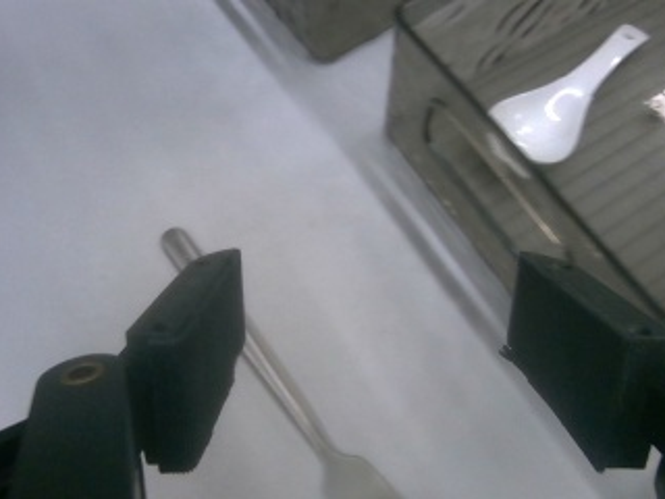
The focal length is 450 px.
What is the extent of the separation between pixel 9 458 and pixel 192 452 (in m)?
0.024

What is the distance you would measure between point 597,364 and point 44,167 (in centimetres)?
26.7

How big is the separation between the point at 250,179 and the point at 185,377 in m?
0.177

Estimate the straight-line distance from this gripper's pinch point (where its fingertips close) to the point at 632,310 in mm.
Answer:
56

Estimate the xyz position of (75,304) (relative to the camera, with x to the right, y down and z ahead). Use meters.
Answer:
(-0.122, 0.026, 0.215)

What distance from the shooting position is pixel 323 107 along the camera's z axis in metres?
0.251

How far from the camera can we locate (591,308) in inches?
2.92

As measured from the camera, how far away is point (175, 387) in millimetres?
68

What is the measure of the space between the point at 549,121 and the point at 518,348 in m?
0.169

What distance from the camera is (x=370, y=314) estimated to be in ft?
0.687

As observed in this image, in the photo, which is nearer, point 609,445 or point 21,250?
point 609,445

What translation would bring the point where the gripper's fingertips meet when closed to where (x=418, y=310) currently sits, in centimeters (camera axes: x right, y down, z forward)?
(3.1, 2.0, 9.8)

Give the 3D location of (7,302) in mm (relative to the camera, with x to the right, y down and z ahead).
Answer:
(-156, 25, 216)

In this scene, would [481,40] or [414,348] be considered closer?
[414,348]

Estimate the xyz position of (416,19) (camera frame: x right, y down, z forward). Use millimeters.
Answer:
(34, -94, 183)

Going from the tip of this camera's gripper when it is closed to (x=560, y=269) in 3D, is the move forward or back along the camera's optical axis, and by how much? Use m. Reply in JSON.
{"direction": "back", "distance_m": 0.024}

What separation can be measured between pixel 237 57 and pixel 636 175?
0.227m

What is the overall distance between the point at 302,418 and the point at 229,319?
4.76 inches

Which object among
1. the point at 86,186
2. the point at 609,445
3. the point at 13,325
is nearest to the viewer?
the point at 609,445

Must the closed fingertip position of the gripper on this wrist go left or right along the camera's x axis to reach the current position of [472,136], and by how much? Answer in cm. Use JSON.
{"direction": "right", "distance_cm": 4.1}

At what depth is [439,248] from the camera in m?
0.220

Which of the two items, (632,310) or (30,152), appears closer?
(632,310)

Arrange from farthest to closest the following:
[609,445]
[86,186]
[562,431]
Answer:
1. [86,186]
2. [562,431]
3. [609,445]

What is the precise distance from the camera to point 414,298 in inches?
8.34

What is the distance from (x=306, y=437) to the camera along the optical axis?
0.630 ft

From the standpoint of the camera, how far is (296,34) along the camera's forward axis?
26.1 centimetres

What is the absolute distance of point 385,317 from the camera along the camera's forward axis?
20.9cm
